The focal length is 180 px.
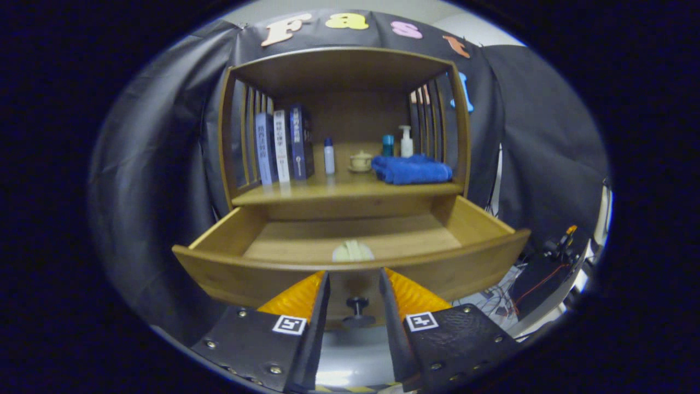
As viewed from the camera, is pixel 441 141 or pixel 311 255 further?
pixel 441 141

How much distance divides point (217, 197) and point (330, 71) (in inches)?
27.68

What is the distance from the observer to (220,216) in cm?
65.9

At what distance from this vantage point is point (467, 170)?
1.103 feet

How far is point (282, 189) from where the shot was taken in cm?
41.9

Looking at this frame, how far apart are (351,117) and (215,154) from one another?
0.582m

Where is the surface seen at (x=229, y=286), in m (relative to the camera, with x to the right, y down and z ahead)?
(-0.160, 0.121, 0.164)

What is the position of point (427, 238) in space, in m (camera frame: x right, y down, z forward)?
(0.171, 0.093, 0.387)

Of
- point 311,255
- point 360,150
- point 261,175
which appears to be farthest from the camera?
point 360,150

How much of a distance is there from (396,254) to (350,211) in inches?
7.88

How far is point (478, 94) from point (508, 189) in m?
0.642

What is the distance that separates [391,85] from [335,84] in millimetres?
193

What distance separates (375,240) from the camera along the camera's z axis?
39.8 centimetres

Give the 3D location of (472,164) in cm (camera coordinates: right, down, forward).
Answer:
(60.9, -23.2, 75.8)

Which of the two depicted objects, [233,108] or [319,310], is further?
[233,108]

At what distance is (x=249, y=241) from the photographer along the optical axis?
0.371 meters

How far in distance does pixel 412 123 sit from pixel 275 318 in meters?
0.707

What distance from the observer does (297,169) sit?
50.1 cm

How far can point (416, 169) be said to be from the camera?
384 millimetres

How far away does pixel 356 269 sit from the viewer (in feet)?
0.480

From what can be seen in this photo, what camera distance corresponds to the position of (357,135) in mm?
626

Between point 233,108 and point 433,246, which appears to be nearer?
point 433,246

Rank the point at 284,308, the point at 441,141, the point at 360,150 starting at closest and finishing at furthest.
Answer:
the point at 284,308
the point at 441,141
the point at 360,150
